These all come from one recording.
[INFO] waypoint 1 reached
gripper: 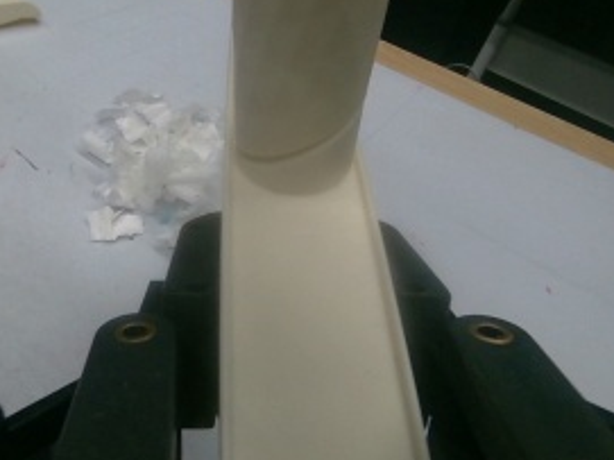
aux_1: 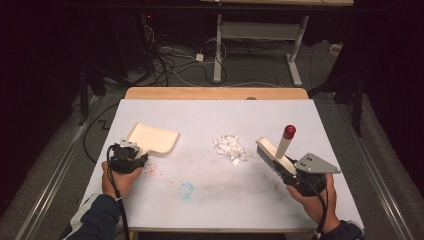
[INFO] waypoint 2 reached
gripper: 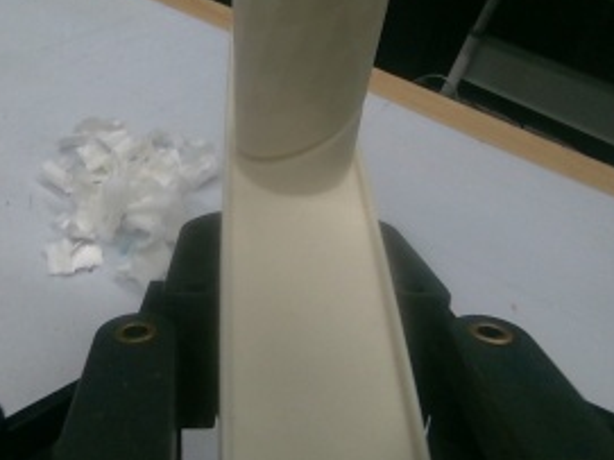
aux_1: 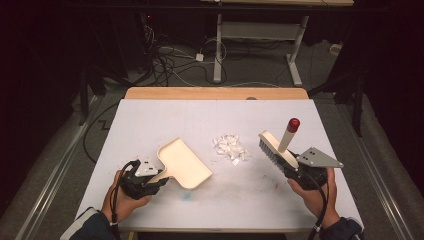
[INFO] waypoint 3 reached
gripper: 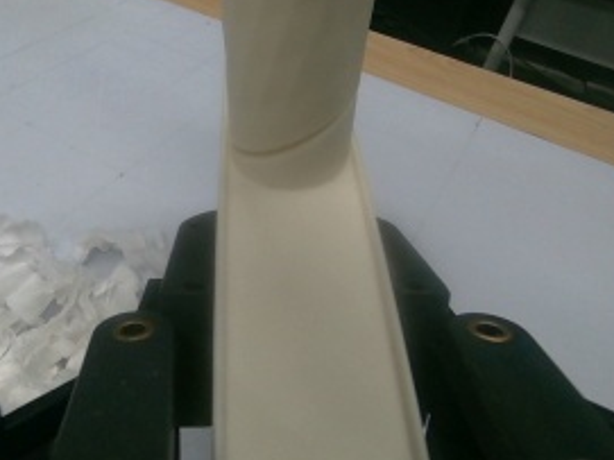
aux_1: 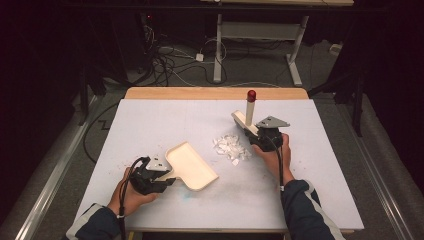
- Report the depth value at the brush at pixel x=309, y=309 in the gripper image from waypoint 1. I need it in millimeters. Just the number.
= 79
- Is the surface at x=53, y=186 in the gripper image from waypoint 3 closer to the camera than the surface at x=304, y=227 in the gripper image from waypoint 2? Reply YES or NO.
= NO
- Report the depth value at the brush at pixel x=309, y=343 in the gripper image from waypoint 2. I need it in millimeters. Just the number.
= 75
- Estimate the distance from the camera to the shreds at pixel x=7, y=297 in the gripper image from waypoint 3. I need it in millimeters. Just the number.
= 141
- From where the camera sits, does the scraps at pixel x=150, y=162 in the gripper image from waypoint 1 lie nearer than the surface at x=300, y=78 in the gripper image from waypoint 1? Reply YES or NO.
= NO
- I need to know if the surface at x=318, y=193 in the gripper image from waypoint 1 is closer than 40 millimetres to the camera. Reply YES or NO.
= NO
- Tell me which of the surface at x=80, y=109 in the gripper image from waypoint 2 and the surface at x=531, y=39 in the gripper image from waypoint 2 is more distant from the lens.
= surface at x=531, y=39 in the gripper image from waypoint 2
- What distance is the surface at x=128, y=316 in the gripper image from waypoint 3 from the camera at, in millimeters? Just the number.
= 73
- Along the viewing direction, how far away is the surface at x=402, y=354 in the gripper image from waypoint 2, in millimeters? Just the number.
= 75
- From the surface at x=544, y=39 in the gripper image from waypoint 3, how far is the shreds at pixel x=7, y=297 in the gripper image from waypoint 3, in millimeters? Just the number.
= 1552
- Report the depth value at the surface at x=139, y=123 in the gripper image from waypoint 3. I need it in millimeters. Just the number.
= 233
